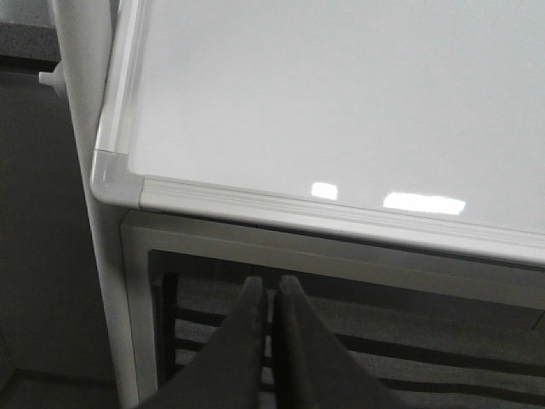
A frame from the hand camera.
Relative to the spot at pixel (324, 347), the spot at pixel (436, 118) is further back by 15.9 cm.
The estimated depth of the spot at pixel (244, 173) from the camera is 24.2 cm.
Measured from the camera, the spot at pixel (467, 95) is 23.7 cm away.
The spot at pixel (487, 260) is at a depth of 23.8 cm.
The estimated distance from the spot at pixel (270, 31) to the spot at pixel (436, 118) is 10.6 cm.
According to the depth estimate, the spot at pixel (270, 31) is 24.1 cm from the camera.
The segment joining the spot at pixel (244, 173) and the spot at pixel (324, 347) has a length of 17.0 cm.
